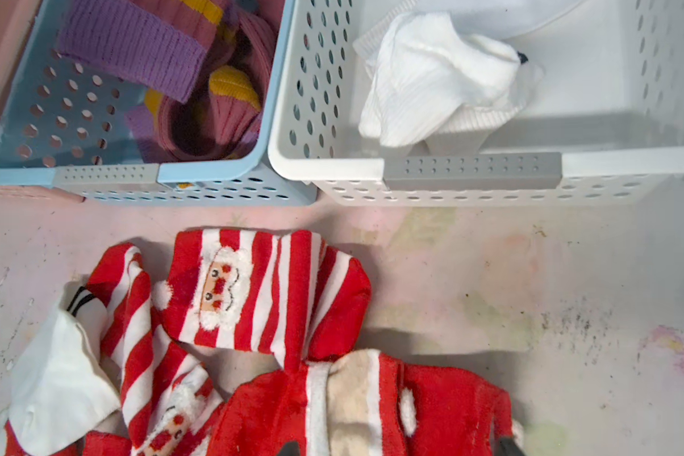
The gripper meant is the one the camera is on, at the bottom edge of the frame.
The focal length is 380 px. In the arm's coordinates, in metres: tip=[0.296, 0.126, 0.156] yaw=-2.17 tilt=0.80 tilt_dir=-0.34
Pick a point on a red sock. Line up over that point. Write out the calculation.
Red sock: pixel (427, 433)
Going straight down, the gripper lands at: (448, 404)
Gap right in the picture ≈ -0.013 m
Gap up in the picture ≈ -0.015 m
Picture right, in the arm's axes = (cos(yaw), sin(yaw)) = (cos(-2.17), sin(-2.17)) = (-0.564, -0.826)
Picture up, in the arm's axes = (-sin(yaw), cos(yaw)) = (0.826, -0.564)
Move = gap right × picture right + gap up × picture up = -0.013 × (-0.564, -0.826) + (-0.015) × (0.826, -0.564) = (-0.005, 0.019) m
New position = tip + move = (0.296, 0.126) + (-0.005, 0.019) = (0.291, 0.145) m
Distance to move = √((-0.005)² + 0.019²) = 0.01965 m
Lined up before moving (within 0.02 m)? 0.01965 < 0.02, so yes
